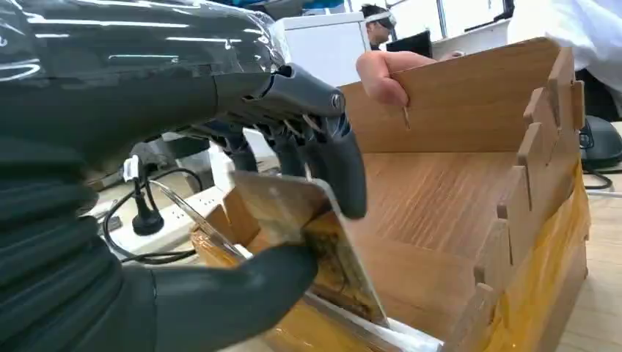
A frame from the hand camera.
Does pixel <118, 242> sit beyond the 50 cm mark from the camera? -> no
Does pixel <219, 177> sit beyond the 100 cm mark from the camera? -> no
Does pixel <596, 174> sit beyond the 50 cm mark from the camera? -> no
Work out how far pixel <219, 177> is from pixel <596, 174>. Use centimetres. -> 41.7 cm
